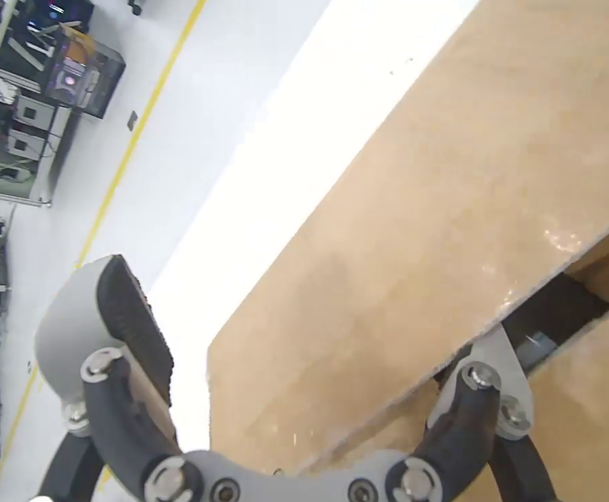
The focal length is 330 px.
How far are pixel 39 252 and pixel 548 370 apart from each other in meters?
3.921

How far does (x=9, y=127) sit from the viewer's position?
2.511 metres

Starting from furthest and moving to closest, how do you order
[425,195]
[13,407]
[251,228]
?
[13,407], [251,228], [425,195]

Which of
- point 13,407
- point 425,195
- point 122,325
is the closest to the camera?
point 122,325

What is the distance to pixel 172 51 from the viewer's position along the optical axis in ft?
6.259

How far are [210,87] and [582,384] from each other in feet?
6.075

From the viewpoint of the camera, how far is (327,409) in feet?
0.475

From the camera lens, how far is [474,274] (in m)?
0.103

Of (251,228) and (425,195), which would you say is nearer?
(425,195)

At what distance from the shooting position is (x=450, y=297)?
0.108 meters

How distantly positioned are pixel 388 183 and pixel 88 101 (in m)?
2.912

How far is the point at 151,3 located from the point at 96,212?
4.873ft

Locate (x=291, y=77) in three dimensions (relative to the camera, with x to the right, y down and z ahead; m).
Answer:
(-0.017, -0.233, 0.442)

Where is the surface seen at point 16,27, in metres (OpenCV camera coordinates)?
(-2.016, -1.575, 2.123)

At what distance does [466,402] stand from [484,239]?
0.053 metres

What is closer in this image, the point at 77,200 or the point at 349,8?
the point at 349,8

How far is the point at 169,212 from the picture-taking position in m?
1.733

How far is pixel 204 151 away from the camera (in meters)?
1.613

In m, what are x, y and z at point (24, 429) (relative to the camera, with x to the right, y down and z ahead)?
(-2.746, 1.742, 2.877)

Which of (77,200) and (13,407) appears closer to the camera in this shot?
(77,200)

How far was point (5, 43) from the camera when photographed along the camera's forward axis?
206.2cm

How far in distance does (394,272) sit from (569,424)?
84 millimetres

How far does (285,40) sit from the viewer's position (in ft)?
4.505
